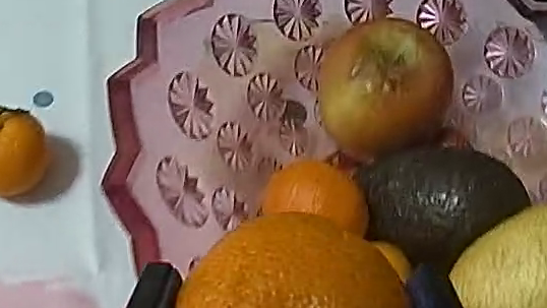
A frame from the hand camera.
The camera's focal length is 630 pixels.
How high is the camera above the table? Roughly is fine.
Around 251 mm.

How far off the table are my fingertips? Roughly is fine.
Around 130 mm.

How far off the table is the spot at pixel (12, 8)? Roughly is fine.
Around 0 mm.

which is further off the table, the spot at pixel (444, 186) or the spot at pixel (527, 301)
The spot at pixel (527, 301).

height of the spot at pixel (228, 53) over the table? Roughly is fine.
Around 43 mm.

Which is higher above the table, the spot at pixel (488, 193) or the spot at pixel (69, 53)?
The spot at pixel (488, 193).

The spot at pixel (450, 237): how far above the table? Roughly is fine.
Around 45 mm.

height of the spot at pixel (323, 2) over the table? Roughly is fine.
Around 45 mm.

